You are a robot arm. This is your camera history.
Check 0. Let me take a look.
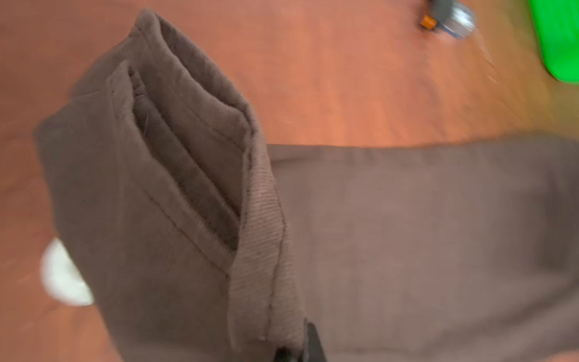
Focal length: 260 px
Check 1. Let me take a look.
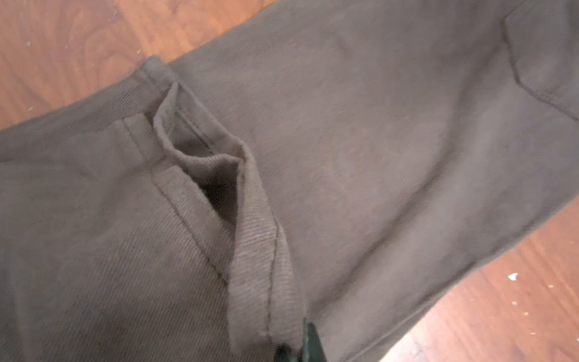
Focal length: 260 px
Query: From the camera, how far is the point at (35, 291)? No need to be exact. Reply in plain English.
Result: The distance from the camera to the point at (35, 291) comes out to 156 millimetres.
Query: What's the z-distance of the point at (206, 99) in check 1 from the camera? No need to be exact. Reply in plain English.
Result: From the look of it, the point at (206, 99) in check 1 is 196 millimetres from the camera.
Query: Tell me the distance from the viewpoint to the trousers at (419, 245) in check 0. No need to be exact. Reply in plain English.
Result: The z-distance from the camera to the trousers at (419, 245) in check 0 is 284 millimetres.
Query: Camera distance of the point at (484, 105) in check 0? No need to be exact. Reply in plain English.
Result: The camera sees the point at (484, 105) in check 0 at a depth of 352 millimetres.
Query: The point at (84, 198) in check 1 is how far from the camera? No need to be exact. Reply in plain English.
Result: The z-distance from the camera to the point at (84, 198) in check 1 is 176 millimetres.
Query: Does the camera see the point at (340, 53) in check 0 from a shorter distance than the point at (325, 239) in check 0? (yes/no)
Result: No
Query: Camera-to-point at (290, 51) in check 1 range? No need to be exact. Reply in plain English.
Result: The point at (290, 51) in check 1 sits 218 millimetres from the camera.
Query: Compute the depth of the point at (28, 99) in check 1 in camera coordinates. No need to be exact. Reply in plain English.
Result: Relative to the camera, the point at (28, 99) in check 1 sits at a depth of 181 millimetres.
